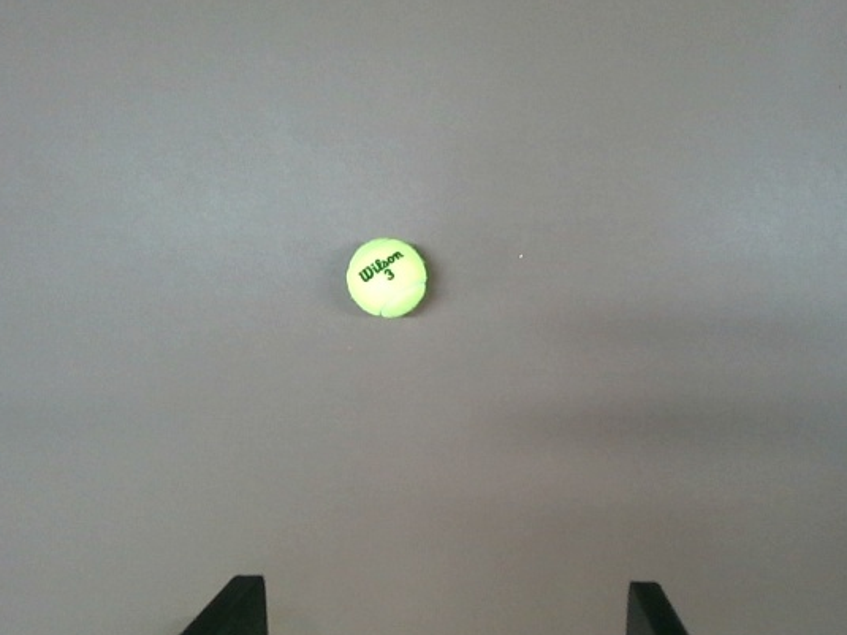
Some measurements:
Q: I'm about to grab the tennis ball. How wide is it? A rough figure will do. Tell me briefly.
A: Close to 0.07 metres.
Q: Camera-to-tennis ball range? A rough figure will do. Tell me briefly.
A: Close to 0.52 metres.
